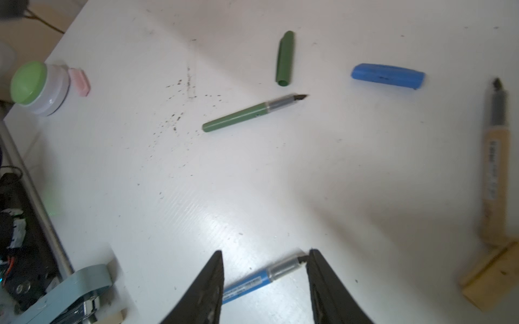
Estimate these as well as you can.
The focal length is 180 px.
In standard pixel coordinates, does the pink cap seen at (x=80, y=81) have a smaller x-coordinate than the blue cap seen at (x=387, y=75)?
=> yes
Which fits the blank to make this false, farther from or closer to: 'the pink cap seen at (x=80, y=81) is ___ the camera than the blue pen seen at (x=253, y=281)'?
=> closer to
If this photo were cropped to just its left half, would most of the pink cap seen at (x=80, y=81) survive the crop?
=> yes
Which direction, right or left, in the image should the blue pen seen at (x=253, y=281) be carried to place it onto the blue cap seen at (x=387, y=75)?
=> right
Trimming the image upward from its lower edge, which of the blue cap seen at (x=387, y=75) or the blue pen seen at (x=253, y=281) is the last to be trimmed off?
=> the blue cap
